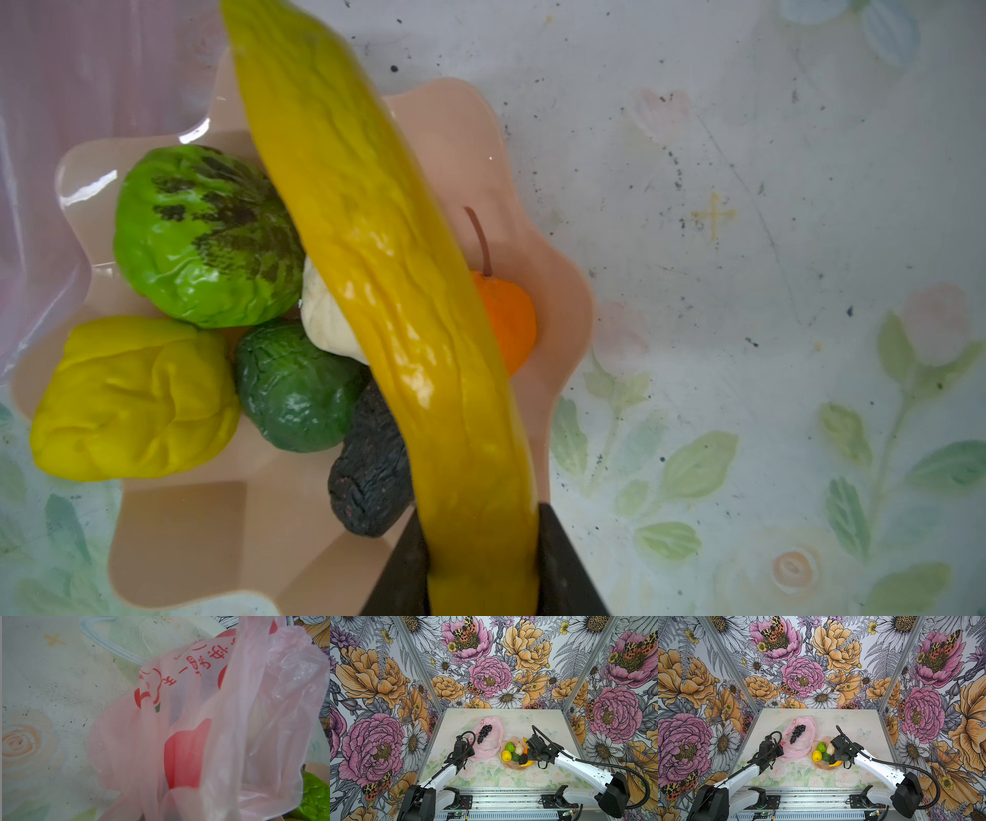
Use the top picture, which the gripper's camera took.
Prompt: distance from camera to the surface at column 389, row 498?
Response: ~15.2 centimetres

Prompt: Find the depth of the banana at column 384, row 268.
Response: ~6.1 centimetres

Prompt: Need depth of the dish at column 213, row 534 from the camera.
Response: ~17.6 centimetres

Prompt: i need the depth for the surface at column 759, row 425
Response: ~20.8 centimetres

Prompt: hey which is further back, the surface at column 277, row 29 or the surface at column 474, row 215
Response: The surface at column 474, row 215

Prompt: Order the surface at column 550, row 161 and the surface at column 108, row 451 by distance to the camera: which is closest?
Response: The surface at column 108, row 451

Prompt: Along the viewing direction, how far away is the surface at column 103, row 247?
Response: ~16.8 centimetres

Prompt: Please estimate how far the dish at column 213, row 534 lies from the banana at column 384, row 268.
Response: ~19.8 centimetres

